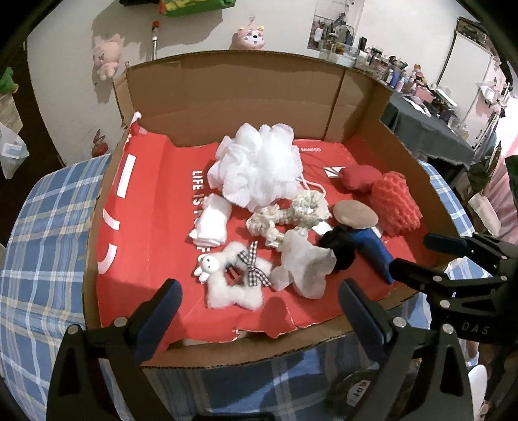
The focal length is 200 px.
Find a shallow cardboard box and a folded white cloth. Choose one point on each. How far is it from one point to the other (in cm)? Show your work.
Shallow cardboard box: at (246, 91), depth ≈ 20.9 cm
Folded white cloth: at (212, 223), depth ≈ 17.7 cm
Gap in the image plane ≈ 16.9 cm
Depth gap = 20.9 − 17.7 = 3.2 cm
Straight-line distance = √(gap in the image plane² + depth gap²) = √(16.9² + 3.2²) = 17.2 cm
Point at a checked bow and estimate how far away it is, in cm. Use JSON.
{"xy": [251, 263], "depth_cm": 16.3}
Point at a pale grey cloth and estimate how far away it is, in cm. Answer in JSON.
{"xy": [301, 266], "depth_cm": 15.7}
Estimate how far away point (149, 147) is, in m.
0.206
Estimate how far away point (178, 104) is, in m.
0.200
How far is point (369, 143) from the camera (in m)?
0.272
